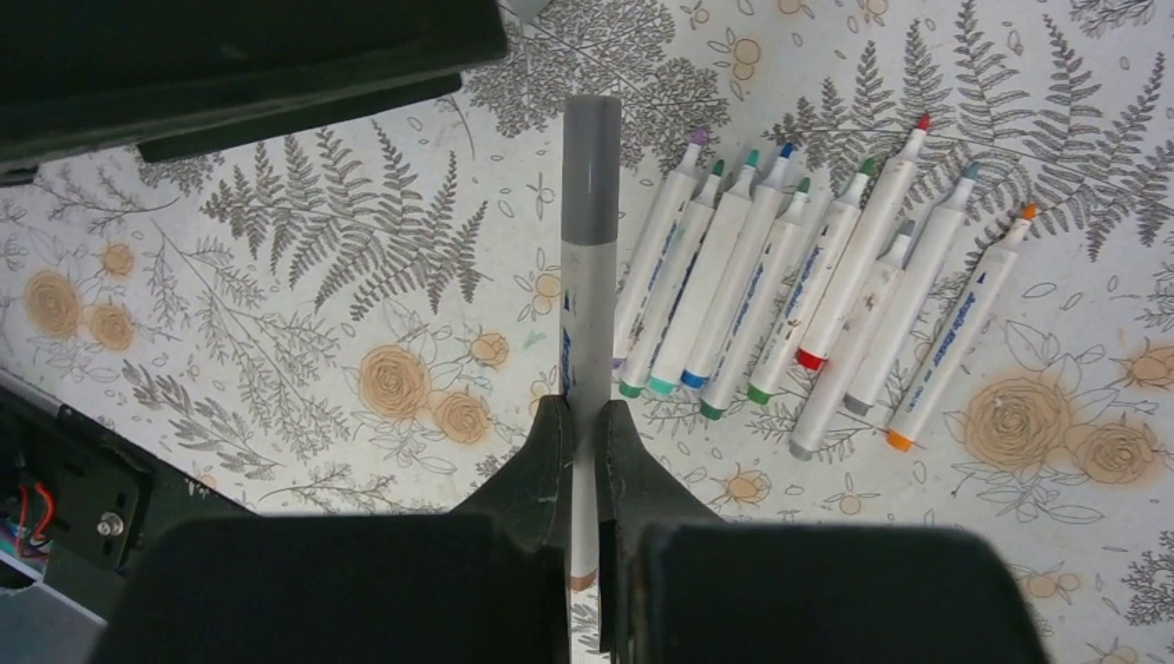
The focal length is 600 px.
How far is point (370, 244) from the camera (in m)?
0.297
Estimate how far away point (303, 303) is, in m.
0.309
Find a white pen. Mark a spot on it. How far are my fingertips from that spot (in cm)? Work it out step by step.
Where the fingertips would meet: pixel (589, 412), depth: about 14.9 cm
White pen: pixel (976, 300), depth: about 24.0 cm
Forward = object depth - fingertip depth = 24.0 - 14.9 = 9.1 cm
Right of the fingertips: about 15.6 cm
Down from the fingertips: about -3.4 cm
Total distance = sqrt(forward^2 + right^2 + down^2) = sqrt(9.1^2 + 15.6^2 + (-3.4)^2) = 18.4 cm
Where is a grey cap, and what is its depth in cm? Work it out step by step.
Pixel: (593, 111)
Edges: (589, 244), (593, 96)
Apparent span = sqrt((593 - 589)^2 + (244 - 96)^2) = 148 px
Actual span: about 3.0 cm
Depth = focal length * actual span / apparent span = 600 * 3.0 / 148 = 12.2 cm
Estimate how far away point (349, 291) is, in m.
0.303
